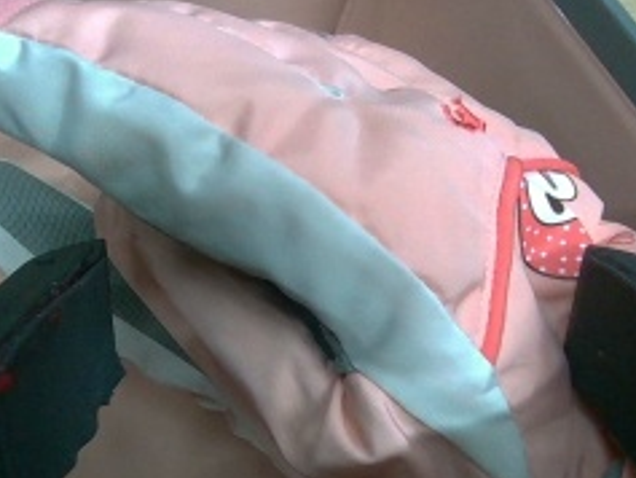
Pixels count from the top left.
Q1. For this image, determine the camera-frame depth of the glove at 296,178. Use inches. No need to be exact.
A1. roughly 3 in

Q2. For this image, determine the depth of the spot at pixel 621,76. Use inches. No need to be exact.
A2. roughly 6 in

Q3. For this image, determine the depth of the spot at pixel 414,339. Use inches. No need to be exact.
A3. roughly 3 in

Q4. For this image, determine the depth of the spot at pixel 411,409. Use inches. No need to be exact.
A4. roughly 3 in

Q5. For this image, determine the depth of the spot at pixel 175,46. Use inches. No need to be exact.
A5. roughly 3 in

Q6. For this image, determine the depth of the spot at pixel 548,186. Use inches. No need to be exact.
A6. roughly 4 in

